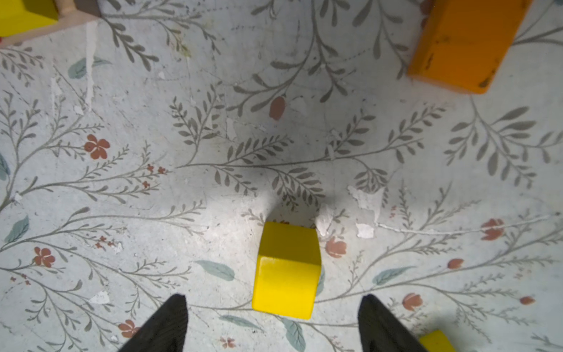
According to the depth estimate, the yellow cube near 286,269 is 11.0 centimetres from the camera.
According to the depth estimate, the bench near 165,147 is 12.7 centimetres from the camera.
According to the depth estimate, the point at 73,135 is 12.8 centimetres from the camera.
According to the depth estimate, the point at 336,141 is 12.1 centimetres from the camera.
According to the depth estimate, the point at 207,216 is 13.8 centimetres from the camera.
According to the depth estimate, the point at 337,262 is 14.2 centimetres from the camera.
